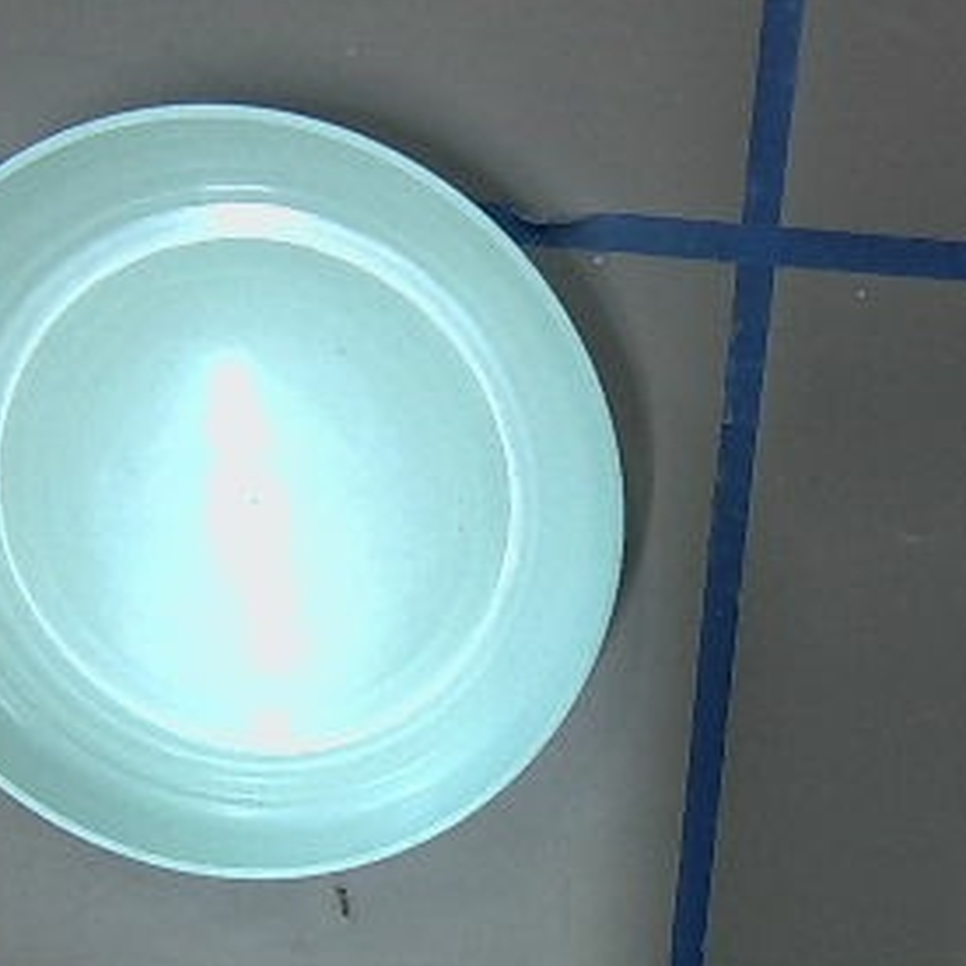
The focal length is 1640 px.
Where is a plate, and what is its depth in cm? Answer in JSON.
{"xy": [232, 449], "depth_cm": 42.8}
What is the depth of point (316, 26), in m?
0.403
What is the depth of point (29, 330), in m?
0.414
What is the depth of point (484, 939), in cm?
48.1
